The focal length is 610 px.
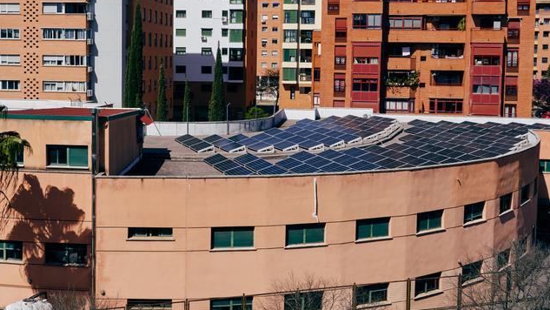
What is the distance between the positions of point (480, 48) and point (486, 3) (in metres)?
4.43

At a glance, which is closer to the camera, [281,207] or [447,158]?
[281,207]

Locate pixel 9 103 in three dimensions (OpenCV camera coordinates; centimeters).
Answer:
(-2192, -424, 4881)

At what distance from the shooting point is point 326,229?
2837cm

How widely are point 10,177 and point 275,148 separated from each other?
1473cm

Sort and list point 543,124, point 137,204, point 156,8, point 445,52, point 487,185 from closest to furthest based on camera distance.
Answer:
point 137,204 → point 487,185 → point 543,124 → point 445,52 → point 156,8

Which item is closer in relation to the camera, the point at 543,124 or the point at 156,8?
the point at 543,124

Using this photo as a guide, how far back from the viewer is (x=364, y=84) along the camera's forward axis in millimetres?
63851

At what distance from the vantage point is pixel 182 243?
27.0 m

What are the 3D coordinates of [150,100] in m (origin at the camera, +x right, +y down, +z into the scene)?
(-16.00, -7.00, 77.34)

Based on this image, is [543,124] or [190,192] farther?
[543,124]

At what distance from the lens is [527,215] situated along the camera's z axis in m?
37.6

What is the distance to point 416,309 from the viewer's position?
3059 cm

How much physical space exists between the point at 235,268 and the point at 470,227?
41.3 feet

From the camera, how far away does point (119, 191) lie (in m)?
26.5

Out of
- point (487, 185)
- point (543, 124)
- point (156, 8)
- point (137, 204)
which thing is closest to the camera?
point (137, 204)

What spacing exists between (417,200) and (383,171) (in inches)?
97.6

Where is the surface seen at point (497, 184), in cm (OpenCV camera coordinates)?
(1156, 145, 3299)

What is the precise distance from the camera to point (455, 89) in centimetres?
6457

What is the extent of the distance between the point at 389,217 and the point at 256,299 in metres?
7.31

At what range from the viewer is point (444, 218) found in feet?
102

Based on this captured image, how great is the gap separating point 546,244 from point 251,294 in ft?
84.5

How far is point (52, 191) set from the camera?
88.0 ft
